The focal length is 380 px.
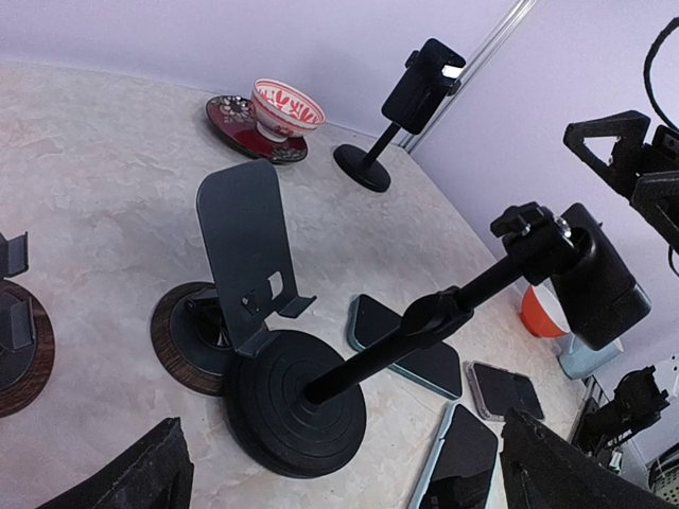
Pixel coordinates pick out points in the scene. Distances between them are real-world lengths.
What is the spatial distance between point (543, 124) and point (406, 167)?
338 mm

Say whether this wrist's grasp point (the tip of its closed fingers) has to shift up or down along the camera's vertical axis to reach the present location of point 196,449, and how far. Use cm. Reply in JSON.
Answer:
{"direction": "down", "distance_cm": 6.8}

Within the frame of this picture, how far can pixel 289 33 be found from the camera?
550 mm

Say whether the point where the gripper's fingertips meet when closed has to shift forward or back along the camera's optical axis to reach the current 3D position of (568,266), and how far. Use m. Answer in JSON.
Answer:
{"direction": "forward", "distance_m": 0.049}

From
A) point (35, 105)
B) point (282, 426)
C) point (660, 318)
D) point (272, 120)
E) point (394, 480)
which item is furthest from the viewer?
point (660, 318)

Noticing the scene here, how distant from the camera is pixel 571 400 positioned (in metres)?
0.527

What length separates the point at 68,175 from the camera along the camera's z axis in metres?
0.269

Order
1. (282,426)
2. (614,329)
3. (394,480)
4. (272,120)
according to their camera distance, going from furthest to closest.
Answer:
1. (272,120)
2. (394,480)
3. (282,426)
4. (614,329)

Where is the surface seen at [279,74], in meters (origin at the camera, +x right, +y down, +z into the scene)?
(-0.108, -0.321, 0.609)

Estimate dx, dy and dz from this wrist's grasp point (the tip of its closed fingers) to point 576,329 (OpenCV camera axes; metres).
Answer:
(0.096, -0.020, 0.038)

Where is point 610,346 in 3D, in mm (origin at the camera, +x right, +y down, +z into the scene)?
(461, 156, 512)

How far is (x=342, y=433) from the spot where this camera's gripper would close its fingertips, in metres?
0.170

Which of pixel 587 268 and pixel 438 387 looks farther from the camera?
pixel 438 387

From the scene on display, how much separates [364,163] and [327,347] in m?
0.410

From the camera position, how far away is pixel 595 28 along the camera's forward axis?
604mm

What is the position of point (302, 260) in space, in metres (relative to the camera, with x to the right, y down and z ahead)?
(-0.039, 0.005, 0.383)

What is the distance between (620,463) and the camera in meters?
0.463

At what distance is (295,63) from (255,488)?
635 mm

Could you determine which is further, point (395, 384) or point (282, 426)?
point (395, 384)

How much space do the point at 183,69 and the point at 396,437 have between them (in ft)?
1.892

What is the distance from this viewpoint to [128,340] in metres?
0.218

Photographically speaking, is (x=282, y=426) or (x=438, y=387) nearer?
(x=282, y=426)

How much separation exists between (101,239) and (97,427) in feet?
0.488

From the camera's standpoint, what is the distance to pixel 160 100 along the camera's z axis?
1.426 feet

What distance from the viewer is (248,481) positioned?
0.200 m

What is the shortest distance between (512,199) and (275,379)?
74.0cm

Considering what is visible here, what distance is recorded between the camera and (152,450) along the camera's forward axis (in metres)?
0.074
